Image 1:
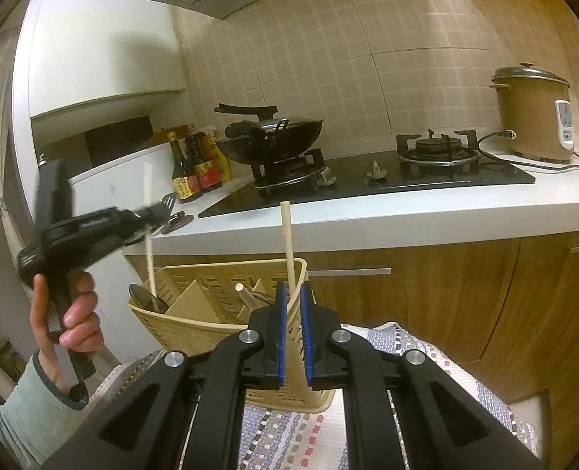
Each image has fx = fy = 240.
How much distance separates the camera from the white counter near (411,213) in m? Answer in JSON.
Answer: {"value_m": 0.28}
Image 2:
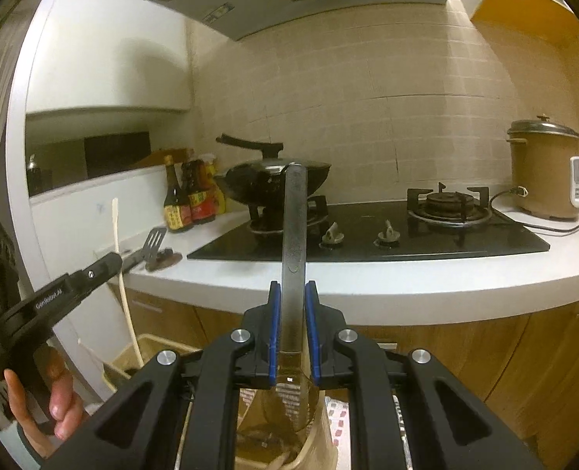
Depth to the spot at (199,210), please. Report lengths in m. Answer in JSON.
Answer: {"value_m": 0.84}
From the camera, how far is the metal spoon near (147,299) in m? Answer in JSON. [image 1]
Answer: {"value_m": 0.20}
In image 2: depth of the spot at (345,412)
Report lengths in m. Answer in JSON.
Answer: {"value_m": 0.21}
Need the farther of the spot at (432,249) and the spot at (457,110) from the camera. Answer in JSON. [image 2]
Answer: {"value": "spot at (457,110)"}
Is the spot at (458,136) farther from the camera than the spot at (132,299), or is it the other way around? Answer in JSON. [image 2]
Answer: {"value": "spot at (458,136)"}
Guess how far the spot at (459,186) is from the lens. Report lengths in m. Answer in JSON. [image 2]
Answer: {"value_m": 0.66}
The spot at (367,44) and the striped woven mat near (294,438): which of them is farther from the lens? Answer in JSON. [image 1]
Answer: {"value": "spot at (367,44)"}
